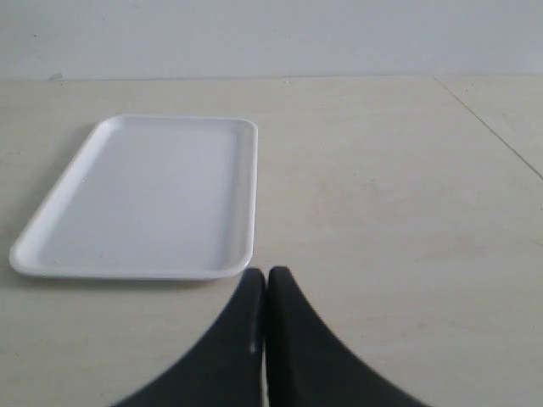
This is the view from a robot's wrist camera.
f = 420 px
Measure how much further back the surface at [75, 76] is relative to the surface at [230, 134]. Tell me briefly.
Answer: Around 0.113 meters, I think.
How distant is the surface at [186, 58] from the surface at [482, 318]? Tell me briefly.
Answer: About 0.517 meters apart.
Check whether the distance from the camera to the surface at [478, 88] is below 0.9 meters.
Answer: Yes
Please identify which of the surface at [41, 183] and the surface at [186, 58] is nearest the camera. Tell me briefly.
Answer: That's the surface at [41, 183].
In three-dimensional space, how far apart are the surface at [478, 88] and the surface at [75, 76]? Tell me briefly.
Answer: I'd say 0.619 meters.
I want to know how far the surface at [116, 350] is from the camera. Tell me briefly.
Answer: 0.284 meters, roughly.
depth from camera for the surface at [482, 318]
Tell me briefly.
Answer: About 0.316 meters.
